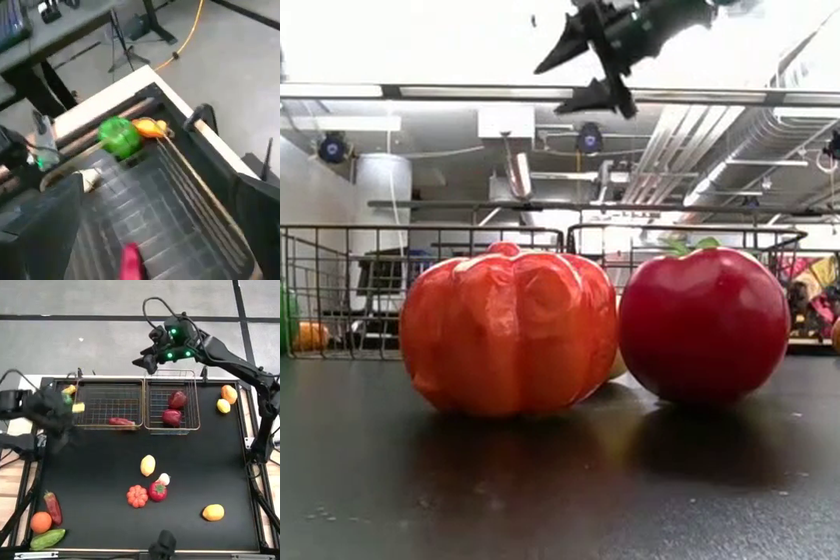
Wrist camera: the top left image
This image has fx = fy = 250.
Query: Can you tell whether the green pepper at x=119, y=136 is broader than 4 centimetres?
A. Yes
B. No
Result: A
Query: Tell me the distance between the camera and the green pepper at x=119, y=136.
A. 50 centimetres
B. 28 centimetres
C. 15 centimetres
Result: A
